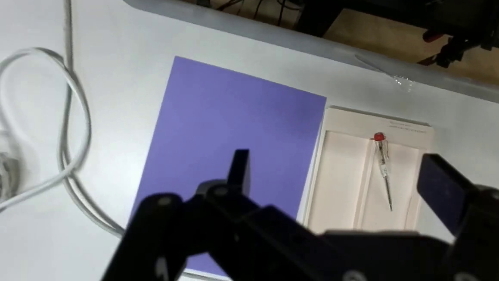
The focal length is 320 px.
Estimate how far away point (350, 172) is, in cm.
52.6
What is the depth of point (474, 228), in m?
0.090
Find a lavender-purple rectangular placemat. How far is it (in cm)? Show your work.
Pixel: (230, 111)
Edges: (154, 132), (307, 172)
Apparent span = √((307 - 154)² + (172 - 132)²) = 158 px
True span ≈ 25.6 cm
Depth = focal length × true span / apparent span = 320 × 25.6 / 158 = 51.8 cm
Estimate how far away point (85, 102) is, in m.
0.496
